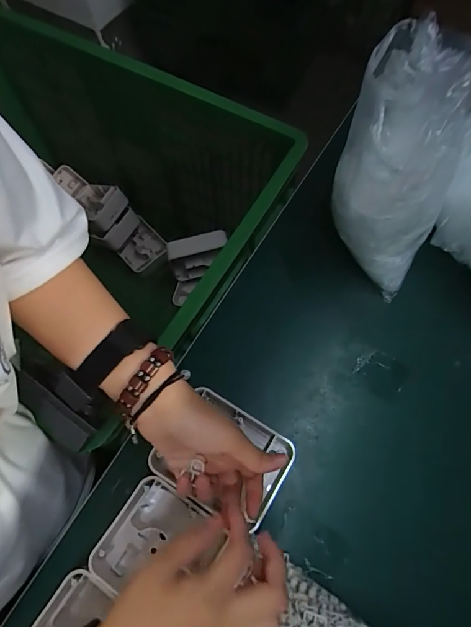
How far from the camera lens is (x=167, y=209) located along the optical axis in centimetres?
83.1

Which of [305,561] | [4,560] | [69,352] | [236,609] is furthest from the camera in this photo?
[305,561]

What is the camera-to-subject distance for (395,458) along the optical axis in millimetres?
457

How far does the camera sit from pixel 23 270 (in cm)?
27.1

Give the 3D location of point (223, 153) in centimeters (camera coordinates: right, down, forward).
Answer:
(-2.0, -25.7, 61.0)

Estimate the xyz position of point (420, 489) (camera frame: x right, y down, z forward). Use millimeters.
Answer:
(220, 210, 449)

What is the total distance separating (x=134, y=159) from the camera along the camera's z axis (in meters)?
0.728

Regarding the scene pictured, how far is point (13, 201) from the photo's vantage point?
0.249m

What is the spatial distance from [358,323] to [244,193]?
30.7 cm

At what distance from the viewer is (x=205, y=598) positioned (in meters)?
0.238

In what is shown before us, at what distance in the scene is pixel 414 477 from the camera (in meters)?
0.452

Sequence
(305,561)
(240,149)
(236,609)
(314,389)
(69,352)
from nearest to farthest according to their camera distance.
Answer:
1. (236,609)
2. (69,352)
3. (305,561)
4. (314,389)
5. (240,149)

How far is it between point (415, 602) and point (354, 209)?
17.20 inches

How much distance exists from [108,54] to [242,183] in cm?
26.8

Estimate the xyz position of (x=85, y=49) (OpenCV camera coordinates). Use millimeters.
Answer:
(-224, -396, 573)

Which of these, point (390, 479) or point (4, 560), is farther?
point (390, 479)

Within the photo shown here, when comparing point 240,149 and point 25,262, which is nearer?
point 25,262

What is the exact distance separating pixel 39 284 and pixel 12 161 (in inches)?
3.37

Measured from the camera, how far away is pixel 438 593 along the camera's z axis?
41.4 centimetres

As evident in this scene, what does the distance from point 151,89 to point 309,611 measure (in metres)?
0.660

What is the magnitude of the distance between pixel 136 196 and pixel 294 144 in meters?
0.441

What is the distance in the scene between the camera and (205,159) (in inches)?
25.39

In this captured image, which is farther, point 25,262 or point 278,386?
point 278,386
